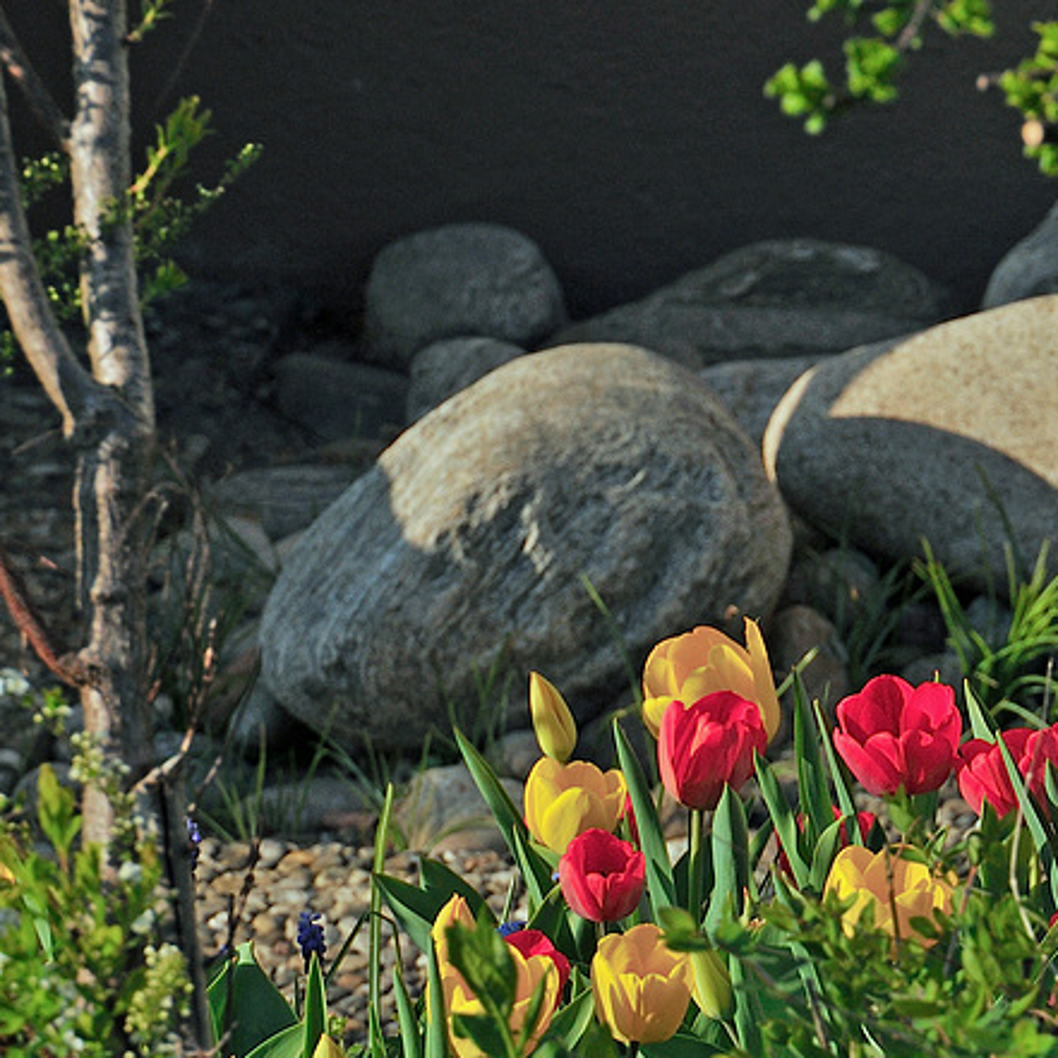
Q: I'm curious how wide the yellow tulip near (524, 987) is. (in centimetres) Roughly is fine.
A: ~5 centimetres
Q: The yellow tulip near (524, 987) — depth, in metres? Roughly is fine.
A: ~1.12 metres
